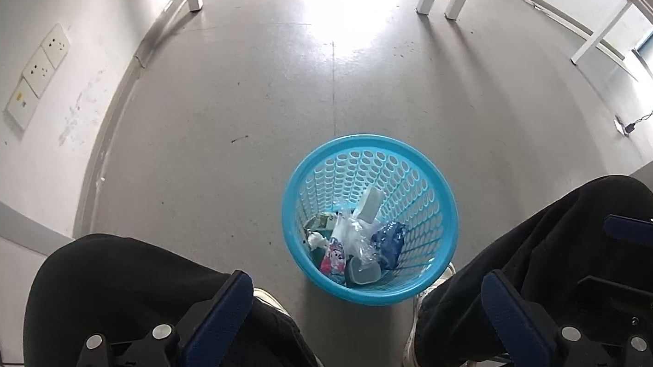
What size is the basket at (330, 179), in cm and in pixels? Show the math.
Real span ≈ 26.3 cm
Edges: (314, 150), (424, 288)
Span in pixels = sqrt((424 - 314)^2 + (288 - 150)^2) = 176 px
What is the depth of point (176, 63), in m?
0.731
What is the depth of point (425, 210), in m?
0.505
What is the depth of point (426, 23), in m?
1.047
